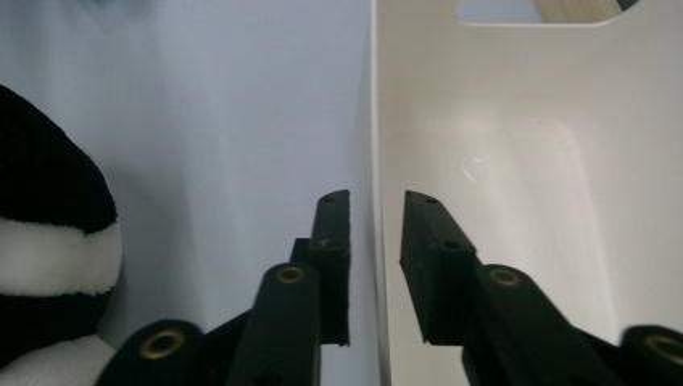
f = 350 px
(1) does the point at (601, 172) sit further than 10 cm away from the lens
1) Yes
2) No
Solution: 1
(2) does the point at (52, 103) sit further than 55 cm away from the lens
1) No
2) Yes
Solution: 1
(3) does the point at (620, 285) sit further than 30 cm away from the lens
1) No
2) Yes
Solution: 1
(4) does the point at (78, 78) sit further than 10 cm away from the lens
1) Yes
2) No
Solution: 1
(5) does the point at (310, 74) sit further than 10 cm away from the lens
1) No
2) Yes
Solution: 2
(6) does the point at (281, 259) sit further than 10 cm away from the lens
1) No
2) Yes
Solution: 2
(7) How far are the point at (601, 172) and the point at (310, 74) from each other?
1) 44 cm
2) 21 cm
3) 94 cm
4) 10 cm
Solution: 2
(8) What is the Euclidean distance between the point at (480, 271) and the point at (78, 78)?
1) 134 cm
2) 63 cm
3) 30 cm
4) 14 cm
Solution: 3
